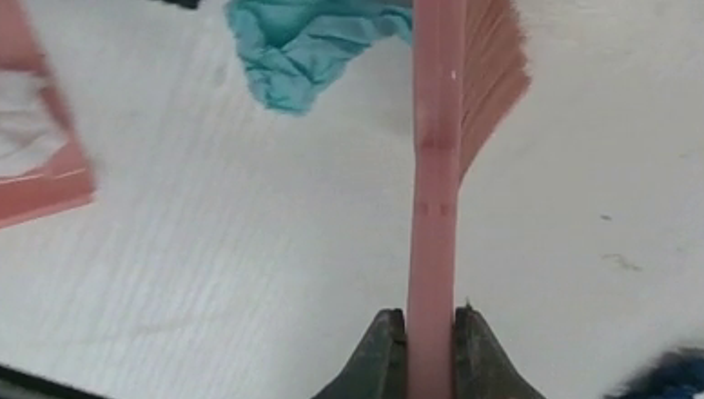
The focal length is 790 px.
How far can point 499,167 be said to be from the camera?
0.948ft

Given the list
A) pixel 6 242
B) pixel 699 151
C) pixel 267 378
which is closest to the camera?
pixel 699 151

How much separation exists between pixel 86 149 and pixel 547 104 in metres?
0.166

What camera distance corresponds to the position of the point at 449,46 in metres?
0.124

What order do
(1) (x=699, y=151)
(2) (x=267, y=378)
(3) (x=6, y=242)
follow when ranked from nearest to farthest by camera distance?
(1) (x=699, y=151) → (3) (x=6, y=242) → (2) (x=267, y=378)

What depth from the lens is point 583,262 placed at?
0.310 meters

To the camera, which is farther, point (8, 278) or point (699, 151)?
point (8, 278)

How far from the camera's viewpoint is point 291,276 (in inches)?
12.50

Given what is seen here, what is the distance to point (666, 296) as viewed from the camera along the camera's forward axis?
1.044 feet

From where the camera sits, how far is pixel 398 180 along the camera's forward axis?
0.293 metres

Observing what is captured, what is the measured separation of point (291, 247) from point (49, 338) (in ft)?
0.372

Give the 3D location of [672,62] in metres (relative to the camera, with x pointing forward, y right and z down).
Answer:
(0.264, 0.113, -0.048)

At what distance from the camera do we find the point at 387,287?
0.319 m

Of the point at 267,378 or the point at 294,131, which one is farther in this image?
the point at 267,378

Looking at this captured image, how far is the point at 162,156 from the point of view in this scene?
29.2 centimetres

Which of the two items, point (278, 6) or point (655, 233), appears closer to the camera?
point (278, 6)

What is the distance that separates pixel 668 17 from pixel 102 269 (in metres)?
0.233

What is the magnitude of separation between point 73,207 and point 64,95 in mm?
45

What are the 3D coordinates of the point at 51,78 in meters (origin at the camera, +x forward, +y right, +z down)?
(0.277, -0.101, -0.041)

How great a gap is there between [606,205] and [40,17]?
0.692 feet

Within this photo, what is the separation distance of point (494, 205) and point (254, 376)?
134 millimetres

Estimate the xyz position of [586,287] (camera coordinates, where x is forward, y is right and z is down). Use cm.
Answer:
(31.6, 9.9, 3.7)

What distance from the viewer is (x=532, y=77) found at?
27.0 centimetres
